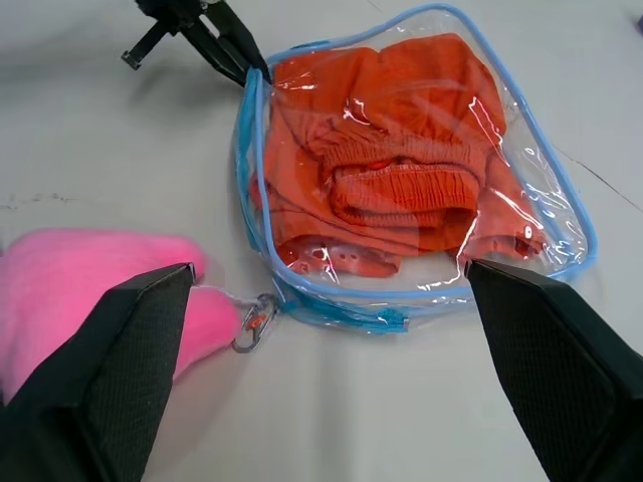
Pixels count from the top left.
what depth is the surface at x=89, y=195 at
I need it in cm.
24.9 cm.
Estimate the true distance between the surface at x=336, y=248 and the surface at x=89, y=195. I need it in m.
0.159 m.
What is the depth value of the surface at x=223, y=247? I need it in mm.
234 mm.
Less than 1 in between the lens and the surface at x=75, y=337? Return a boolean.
False
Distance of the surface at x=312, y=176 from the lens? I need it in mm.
255 mm.
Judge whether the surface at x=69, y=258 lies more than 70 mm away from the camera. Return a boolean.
True
